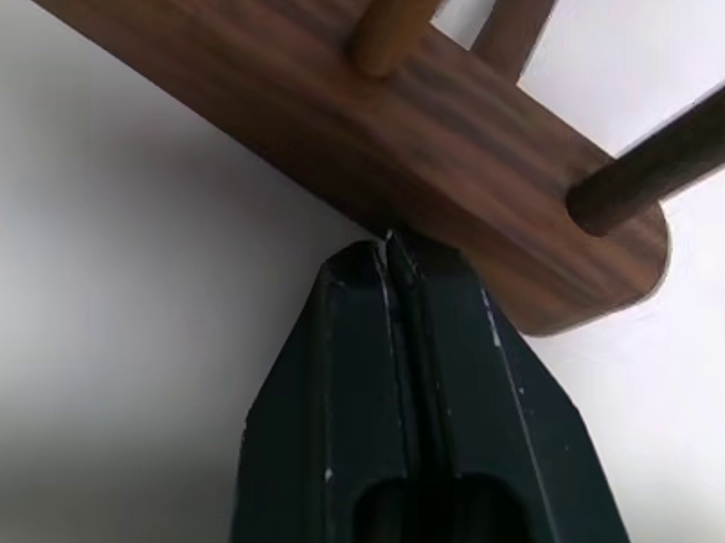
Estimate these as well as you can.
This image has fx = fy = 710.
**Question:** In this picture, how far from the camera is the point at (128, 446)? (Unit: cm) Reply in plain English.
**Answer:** It's about 9 cm away.

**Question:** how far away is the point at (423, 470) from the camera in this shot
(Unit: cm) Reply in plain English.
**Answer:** That's 6 cm.

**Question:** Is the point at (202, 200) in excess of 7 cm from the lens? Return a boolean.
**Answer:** True

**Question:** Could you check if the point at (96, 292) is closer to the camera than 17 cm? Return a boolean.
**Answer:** True

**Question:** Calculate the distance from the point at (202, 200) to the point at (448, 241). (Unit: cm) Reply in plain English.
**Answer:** That's roughly 4 cm.

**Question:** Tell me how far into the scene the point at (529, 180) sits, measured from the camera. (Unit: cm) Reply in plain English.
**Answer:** I'd estimate 10 cm.

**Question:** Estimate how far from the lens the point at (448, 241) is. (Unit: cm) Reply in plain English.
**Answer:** Estimated at 10 cm.

